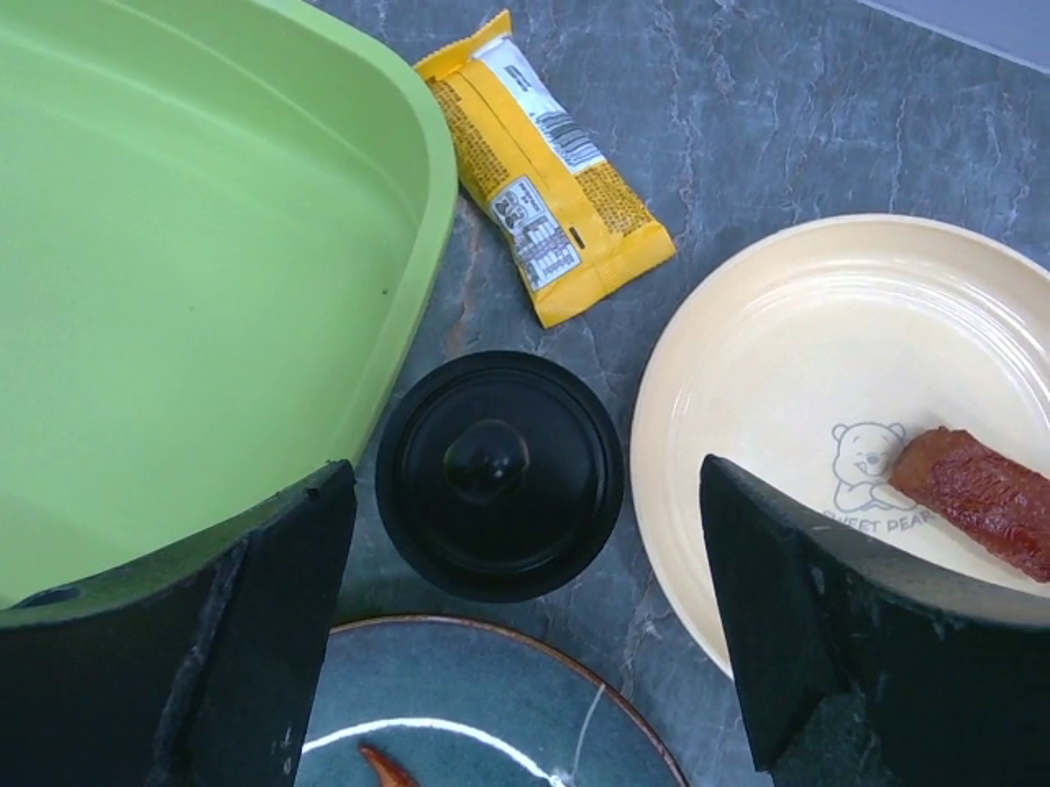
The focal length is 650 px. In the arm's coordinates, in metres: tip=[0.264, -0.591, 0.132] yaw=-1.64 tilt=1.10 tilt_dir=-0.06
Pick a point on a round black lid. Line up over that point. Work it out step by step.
Round black lid: at (501, 473)
Where the gripper would land: (525, 480)
Offset right in the image ≈ -0.005 m
Offset up in the image ≈ 0.002 m
Image right, in the arm's axes = (cos(yaw), sin(yaw)) = (cos(-1.64), sin(-1.64)) = (-0.069, -0.998)
Image up, in the arm's axes = (-sin(yaw), cos(yaw)) = (0.998, -0.069)
Move = offset right × image right + offset up × image up = -0.005 × (-0.069, -0.998) + 0.002 × (0.998, -0.069) = (0.002, 0.005) m
Target = tip + move = (0.264, -0.591) + (0.002, 0.005) = (0.266, -0.586) m
Distance to move = √(0.002² + 0.005²) = 0.005 m
Lined up before moving (within 0.02 m)? 0.005 < 0.02, so yes
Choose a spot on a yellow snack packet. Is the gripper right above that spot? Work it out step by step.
Yellow snack packet: at (550, 164)
Where the gripper would land: (525, 480)
Offset right in the image ≈ 0.007 m
Offset up in the image ≈ 0.139 m
Image right, in the arm's axes = (cos(yaw), sin(yaw)) = (cos(-1.64), sin(-1.64)) = (-0.069, -0.998)
Image up, in the arm's axes = (-sin(yaw), cos(yaw)) = (0.998, -0.069)
Move = offset right × image right + offset up × image up = 0.007 × (-0.069, -0.998) + 0.139 × (0.998, -0.069) = (0.138, -0.017) m
Target = tip + move = (0.264, -0.591) + (0.138, -0.017) = (0.402, -0.608) m
Distance to move = √(0.138² + (-0.017)²) = 0.139 m
Lined up (within 0.02 m)? 0.139 ≥ 0.02, so no
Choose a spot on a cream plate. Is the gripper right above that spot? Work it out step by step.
Cream plate: at (788, 377)
Where the gripper would land: (525, 480)
Offset right in the image ≈ 0.105 m
Offset up in the image ≈ 0.051 m
Image right, in the arm's axes = (cos(yaw), sin(yaw)) = (cos(-1.64), sin(-1.64)) = (-0.069, -0.998)
Image up, in the arm's axes = (-sin(yaw), cos(yaw)) = (0.998, -0.069)
Move = offset right × image right + offset up × image up = 0.105 × (-0.069, -0.998) + 0.051 × (0.998, -0.069) = (0.044, -0.108) m
Target = tip + move = (0.264, -0.591) + (0.044, -0.108) = (0.308, -0.699) m
Distance to move = √(0.044² + (-0.108)²) = 0.117 m
Lined up (within 0.02 m)? 0.117 ≥ 0.02, so no
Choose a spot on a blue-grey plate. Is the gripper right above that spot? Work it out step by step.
Blue-grey plate: at (476, 705)
Where the gripper would land: (525, 480)
Offset right in the image ≈ -0.022 m
Offset up in the image ≈ -0.073 m
Image right, in the arm's axes = (cos(yaw), sin(yaw)) = (cos(-1.64), sin(-1.64)) = (-0.069, -0.998)
Image up, in the arm's axes = (-sin(yaw), cos(yaw)) = (0.998, -0.069)
Move = offset right × image right + offset up × image up = -0.022 × (-0.069, -0.998) + (-0.073) × (0.998, -0.069) = (-0.071, 0.027) m
Target = tip + move = (0.264, -0.591) + (-0.071, 0.027) = (0.193, -0.564) m
Distance to move = √((-0.071)² + 0.027²) = 0.076 m
Lined up (within 0.02 m)? 0.076 ≥ 0.02, so no
